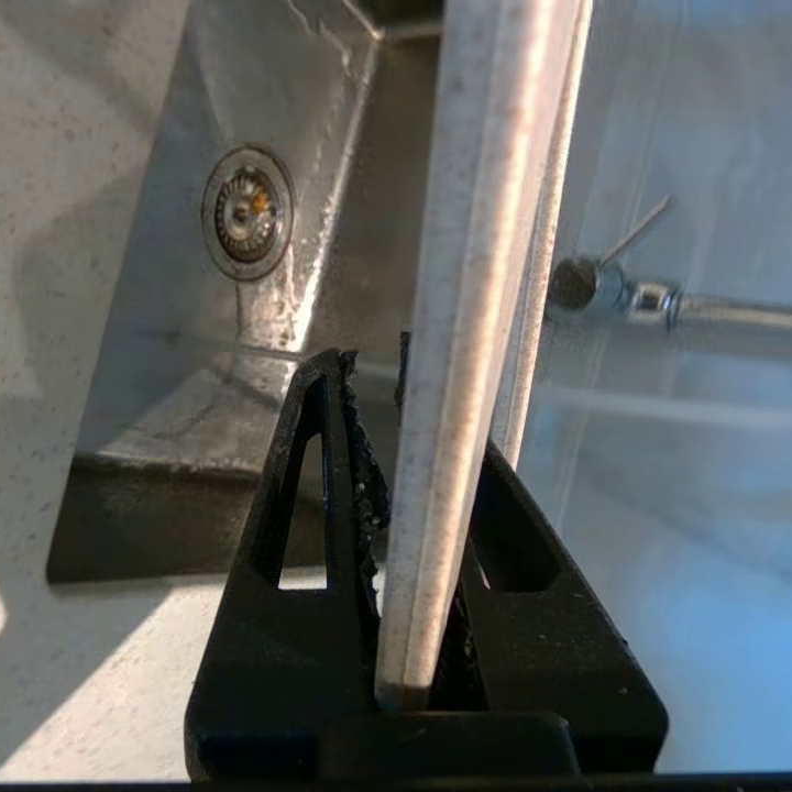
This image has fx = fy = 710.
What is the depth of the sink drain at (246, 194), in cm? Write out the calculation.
Actual size: about 11.5 cm
Edge pixels: (246, 146), (246, 279)
Apparent size = 279 - 146 = 133 px
Depth = focal length * actual size / apparent size = 710 * 11.5 / 133 = 61.4 cm
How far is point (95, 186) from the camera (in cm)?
25.6
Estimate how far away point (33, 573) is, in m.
0.273
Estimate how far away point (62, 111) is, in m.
0.239
